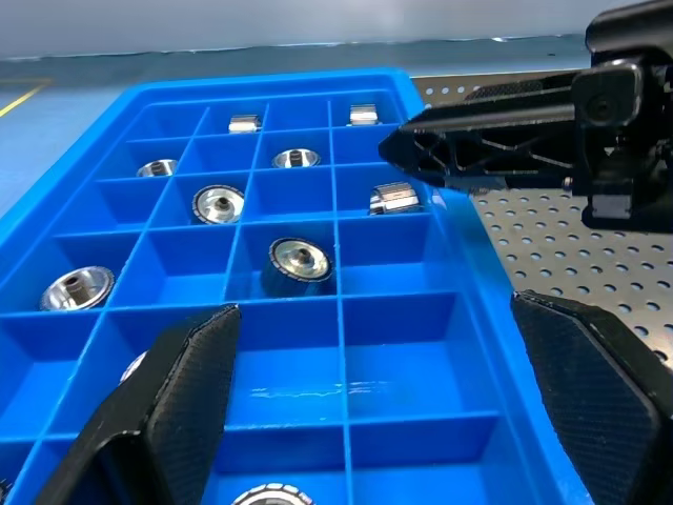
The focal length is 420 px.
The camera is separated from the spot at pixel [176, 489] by 2.6 inches.
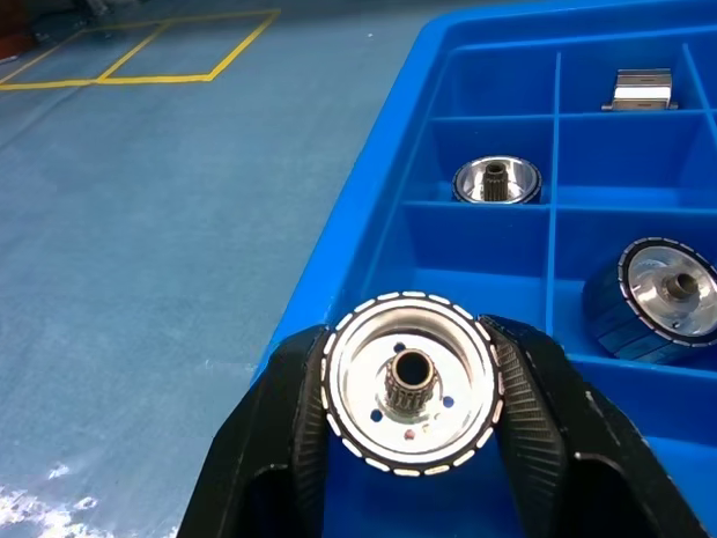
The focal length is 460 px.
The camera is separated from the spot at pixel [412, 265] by 7.7 inches.
